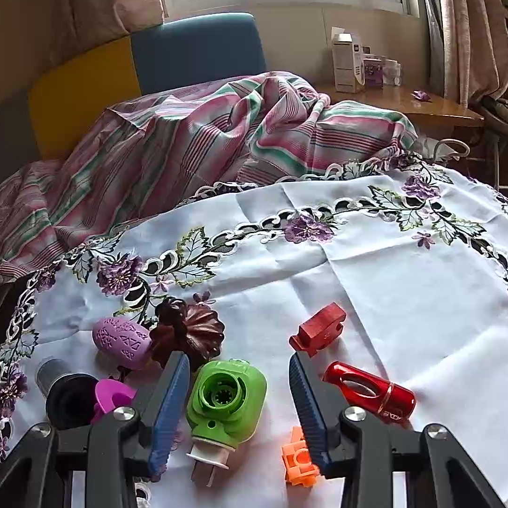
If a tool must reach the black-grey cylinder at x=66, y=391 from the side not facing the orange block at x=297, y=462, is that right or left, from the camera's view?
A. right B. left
B.
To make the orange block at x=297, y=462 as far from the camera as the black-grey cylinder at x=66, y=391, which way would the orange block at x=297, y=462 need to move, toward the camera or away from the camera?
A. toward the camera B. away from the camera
B.
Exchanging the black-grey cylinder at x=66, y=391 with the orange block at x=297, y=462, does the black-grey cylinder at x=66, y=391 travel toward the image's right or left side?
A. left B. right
B.
